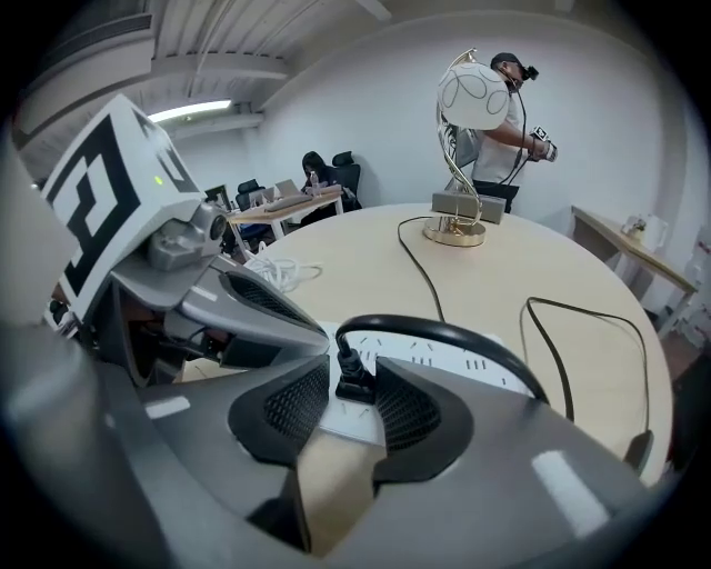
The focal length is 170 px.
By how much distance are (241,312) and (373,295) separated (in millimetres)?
173

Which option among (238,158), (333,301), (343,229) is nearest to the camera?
(333,301)

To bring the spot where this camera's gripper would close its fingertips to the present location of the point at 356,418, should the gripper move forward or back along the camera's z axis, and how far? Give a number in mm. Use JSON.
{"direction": "back", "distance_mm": 20}

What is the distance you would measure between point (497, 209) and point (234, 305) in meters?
0.60

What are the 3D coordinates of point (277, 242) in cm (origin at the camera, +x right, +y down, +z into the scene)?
(-23.8, -11.1, 47.3)

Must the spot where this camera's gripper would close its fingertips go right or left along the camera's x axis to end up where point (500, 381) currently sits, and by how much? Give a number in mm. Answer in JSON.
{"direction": "right", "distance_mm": 107}

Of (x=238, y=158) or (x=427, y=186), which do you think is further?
(x=238, y=158)

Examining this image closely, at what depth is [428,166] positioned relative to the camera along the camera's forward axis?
52.04 inches

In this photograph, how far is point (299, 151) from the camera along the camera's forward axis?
1.95 m

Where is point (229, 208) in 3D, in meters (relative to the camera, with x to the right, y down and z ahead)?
(-2.451, -1.379, 2.648)

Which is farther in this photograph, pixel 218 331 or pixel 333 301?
pixel 333 301

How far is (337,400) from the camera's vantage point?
0.332 feet

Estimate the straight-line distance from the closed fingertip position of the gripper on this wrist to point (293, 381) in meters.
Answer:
0.04

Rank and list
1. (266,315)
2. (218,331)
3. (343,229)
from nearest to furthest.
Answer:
(218,331) → (266,315) → (343,229)

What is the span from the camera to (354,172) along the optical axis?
1626 millimetres

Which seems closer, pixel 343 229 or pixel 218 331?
pixel 218 331

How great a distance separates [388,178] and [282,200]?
3.642 ft

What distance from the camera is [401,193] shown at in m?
1.59

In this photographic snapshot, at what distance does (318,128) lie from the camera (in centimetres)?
164.6

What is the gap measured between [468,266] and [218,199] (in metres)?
3.80

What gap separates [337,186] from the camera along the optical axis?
135.6 centimetres

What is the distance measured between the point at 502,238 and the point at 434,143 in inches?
57.50

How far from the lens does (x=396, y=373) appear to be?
0.268ft

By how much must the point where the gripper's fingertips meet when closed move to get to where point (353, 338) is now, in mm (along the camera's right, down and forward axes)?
(5, -4, 30)

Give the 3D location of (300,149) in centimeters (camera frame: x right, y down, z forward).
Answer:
(-77.5, -181.3, 192.9)

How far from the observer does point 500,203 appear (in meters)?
0.37

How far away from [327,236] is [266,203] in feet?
4.63
